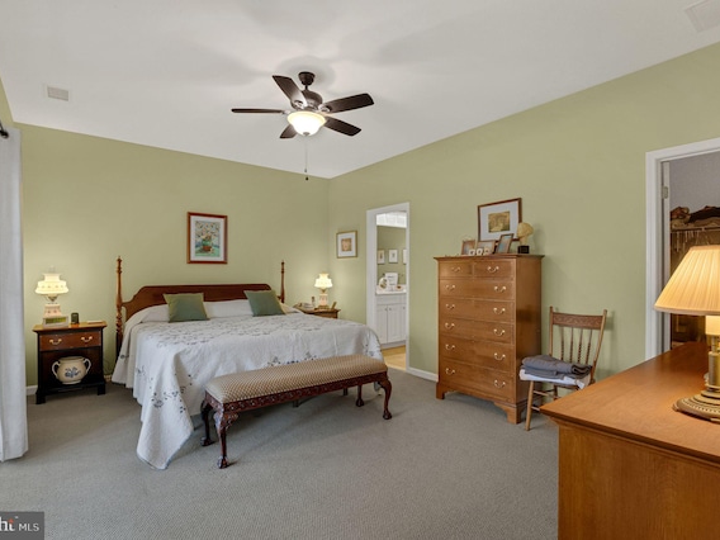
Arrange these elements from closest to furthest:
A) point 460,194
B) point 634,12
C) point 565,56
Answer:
point 634,12 < point 565,56 < point 460,194

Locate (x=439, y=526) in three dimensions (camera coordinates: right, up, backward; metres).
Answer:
(0.41, -1.33, -2.02)

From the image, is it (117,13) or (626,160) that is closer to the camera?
(117,13)

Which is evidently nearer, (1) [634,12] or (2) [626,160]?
(1) [634,12]

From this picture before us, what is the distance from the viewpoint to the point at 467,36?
8.59 ft

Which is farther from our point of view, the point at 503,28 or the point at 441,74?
the point at 441,74

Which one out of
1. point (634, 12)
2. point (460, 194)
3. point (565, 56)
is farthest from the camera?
point (460, 194)

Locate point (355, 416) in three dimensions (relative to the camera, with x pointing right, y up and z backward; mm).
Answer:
(-39, -1324, -3526)

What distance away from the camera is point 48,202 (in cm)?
432

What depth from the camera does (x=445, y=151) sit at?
460 centimetres

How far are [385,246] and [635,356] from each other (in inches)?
179

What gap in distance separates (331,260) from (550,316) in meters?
3.73

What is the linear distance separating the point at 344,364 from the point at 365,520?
1.36 meters

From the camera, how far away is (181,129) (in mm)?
4318

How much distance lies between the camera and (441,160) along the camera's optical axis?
183 inches

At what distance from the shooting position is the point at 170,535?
6.40ft

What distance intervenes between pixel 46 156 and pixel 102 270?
1.36 meters

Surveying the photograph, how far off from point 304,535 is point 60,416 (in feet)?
9.44

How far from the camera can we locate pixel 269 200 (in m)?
5.92

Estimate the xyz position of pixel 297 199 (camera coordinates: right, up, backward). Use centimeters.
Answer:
(-100, 112, -622)

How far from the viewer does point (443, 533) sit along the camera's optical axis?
1970 millimetres

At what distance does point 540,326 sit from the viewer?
3699 mm

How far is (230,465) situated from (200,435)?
0.64 m
